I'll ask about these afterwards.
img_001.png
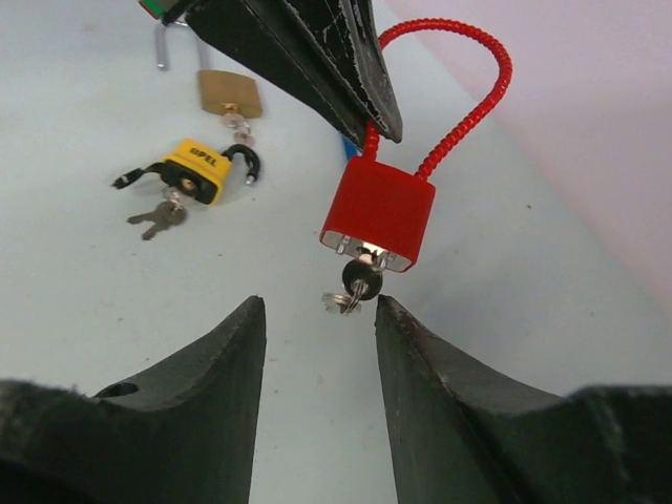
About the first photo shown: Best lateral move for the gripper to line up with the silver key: left.
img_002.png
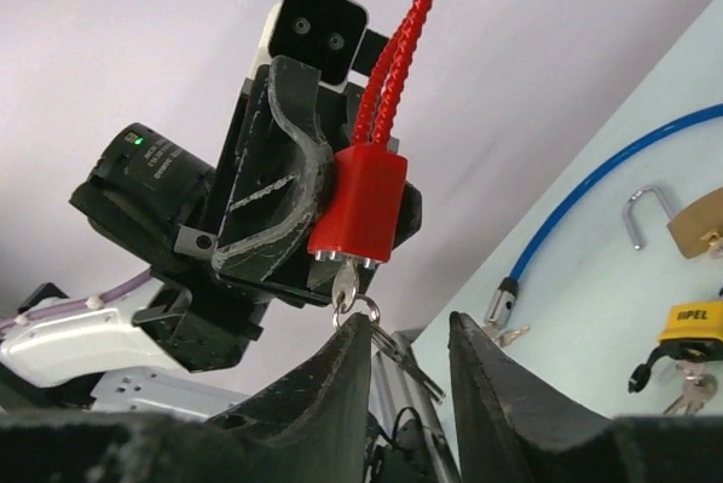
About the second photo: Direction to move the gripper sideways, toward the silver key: right.
